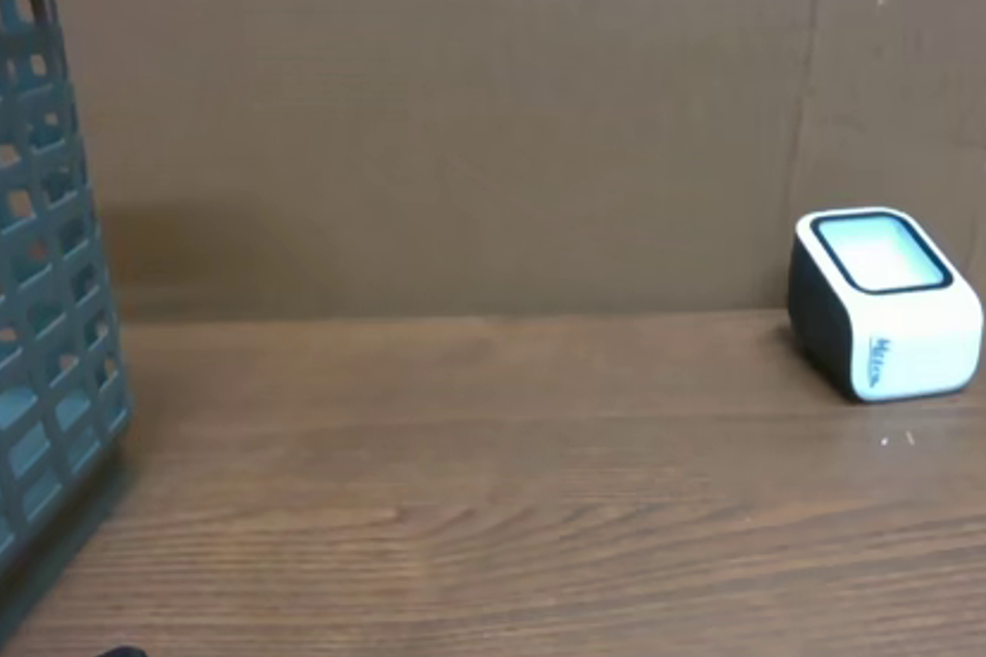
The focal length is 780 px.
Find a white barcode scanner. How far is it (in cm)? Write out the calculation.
Position in the image: (884, 308)
Edges: (789, 304), (980, 304)
Size in the image = 980 - 789 = 191 px
Physical size: about 12.1 cm
Depth = focal length * physical size / size in the image = 780 * 12.1 / 191 = 49.4 cm
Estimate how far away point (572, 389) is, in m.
0.52
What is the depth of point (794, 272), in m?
0.54
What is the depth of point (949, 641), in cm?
31.8
